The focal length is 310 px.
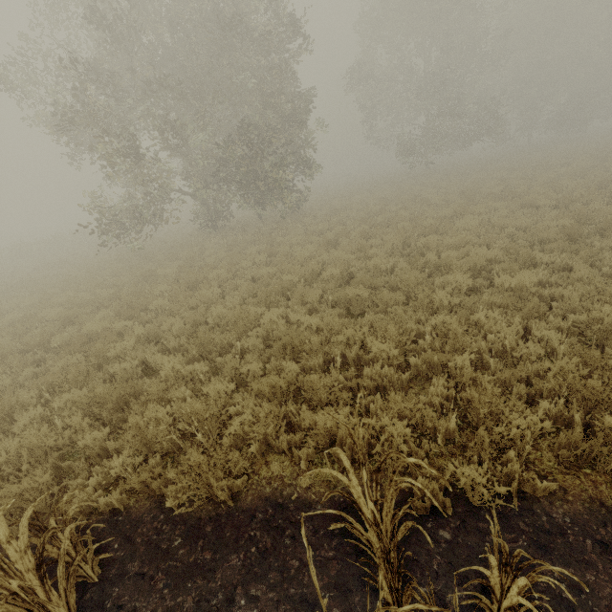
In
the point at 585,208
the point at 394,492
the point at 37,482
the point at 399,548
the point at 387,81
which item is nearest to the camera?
the point at 394,492

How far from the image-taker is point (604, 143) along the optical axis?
24.3 m

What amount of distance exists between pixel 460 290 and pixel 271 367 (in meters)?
4.98

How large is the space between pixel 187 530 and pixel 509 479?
3.65m

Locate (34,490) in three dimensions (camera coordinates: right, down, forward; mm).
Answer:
(-3438, 2335, 3881)

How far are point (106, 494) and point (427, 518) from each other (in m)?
4.14

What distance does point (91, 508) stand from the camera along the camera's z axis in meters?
4.04

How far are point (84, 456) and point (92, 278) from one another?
11.5m

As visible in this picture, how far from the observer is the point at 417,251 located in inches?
394

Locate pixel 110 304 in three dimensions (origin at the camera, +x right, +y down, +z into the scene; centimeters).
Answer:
(-698, -5, 1092)

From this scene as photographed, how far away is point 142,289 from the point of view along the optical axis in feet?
38.8

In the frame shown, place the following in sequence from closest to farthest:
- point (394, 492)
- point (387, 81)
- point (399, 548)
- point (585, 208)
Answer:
point (394, 492) < point (399, 548) < point (585, 208) < point (387, 81)

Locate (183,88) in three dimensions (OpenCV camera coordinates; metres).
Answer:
(-6.23, -11.03, 15.52)

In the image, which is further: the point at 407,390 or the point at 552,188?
the point at 552,188

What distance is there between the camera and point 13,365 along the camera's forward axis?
725cm

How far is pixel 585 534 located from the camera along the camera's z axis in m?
2.88

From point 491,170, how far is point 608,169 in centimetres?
719

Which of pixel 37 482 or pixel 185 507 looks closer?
pixel 185 507

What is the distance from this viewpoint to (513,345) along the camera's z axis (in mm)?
5023

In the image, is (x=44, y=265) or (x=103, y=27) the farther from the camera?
(x=44, y=265)

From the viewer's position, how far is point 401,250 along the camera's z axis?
10.6 metres

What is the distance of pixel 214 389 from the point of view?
16.8 ft
